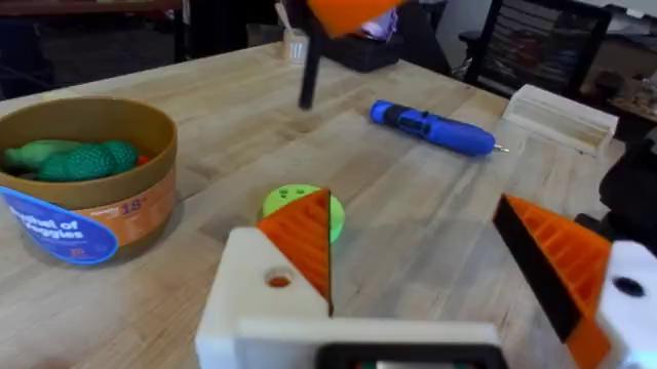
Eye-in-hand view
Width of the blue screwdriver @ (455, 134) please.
4 cm.
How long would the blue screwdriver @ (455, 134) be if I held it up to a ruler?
25 cm.
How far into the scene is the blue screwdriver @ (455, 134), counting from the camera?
60 cm.
